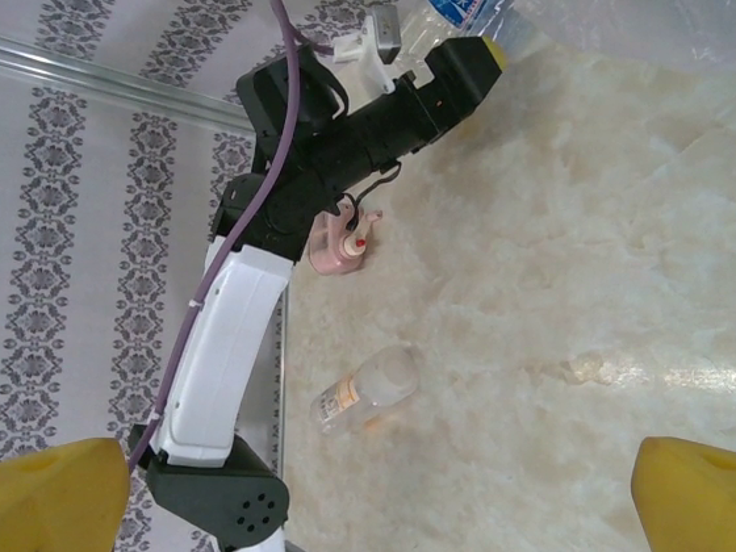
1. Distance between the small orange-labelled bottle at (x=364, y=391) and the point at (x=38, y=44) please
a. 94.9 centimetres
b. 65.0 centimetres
b. 65.0 centimetres
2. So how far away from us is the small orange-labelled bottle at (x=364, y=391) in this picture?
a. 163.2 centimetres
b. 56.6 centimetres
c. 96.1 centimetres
b. 56.6 centimetres
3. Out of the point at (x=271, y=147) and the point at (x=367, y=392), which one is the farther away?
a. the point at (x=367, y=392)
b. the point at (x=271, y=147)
a. the point at (x=367, y=392)
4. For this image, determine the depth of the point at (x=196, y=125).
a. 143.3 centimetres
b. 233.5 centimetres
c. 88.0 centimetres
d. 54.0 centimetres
c. 88.0 centimetres
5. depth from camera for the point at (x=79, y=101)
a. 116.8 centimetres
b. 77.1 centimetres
b. 77.1 centimetres
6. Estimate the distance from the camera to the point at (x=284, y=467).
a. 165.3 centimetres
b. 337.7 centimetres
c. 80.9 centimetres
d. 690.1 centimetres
c. 80.9 centimetres
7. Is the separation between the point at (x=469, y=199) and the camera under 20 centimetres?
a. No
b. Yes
a. No
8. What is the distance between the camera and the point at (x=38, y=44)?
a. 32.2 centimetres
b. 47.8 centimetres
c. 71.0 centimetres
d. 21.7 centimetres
c. 71.0 centimetres
